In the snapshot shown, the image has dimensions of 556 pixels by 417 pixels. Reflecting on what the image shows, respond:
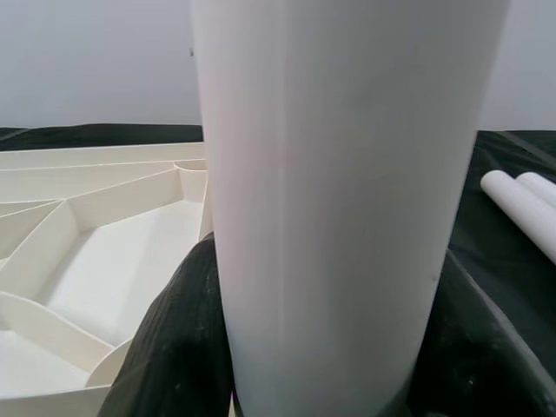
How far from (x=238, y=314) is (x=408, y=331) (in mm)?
29

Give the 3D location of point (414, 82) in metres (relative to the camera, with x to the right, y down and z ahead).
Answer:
(0.020, -0.018, 0.051)

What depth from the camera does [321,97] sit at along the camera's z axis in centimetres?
5.3

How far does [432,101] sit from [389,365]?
4.2cm

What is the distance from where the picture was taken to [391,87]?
0.168 feet

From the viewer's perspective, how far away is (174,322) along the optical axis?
0.187 ft

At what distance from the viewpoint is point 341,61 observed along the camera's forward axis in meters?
0.051

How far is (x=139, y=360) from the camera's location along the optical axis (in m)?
0.056

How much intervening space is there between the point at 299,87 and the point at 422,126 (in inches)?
0.77

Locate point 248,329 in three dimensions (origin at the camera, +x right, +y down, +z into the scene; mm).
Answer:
(-5, 22, 62)

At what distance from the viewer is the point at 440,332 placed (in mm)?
58

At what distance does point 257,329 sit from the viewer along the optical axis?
0.060 metres

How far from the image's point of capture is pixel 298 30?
49 mm

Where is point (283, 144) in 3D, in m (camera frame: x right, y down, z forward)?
(0.001, -0.009, 0.056)

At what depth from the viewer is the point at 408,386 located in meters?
0.061

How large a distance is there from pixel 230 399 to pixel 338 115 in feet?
0.178
